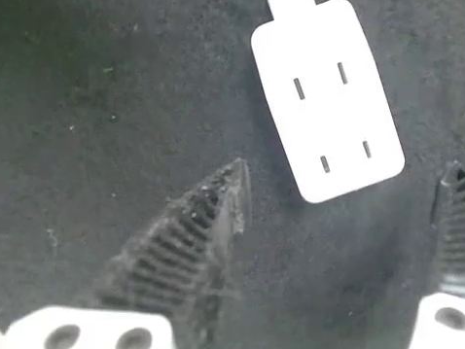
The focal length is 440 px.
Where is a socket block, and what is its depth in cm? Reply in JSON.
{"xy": [324, 98], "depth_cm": 12.0}
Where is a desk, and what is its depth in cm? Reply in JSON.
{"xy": [96, 7], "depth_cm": 12.6}
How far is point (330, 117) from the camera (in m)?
0.120
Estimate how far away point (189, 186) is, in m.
0.137
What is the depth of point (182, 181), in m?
0.136
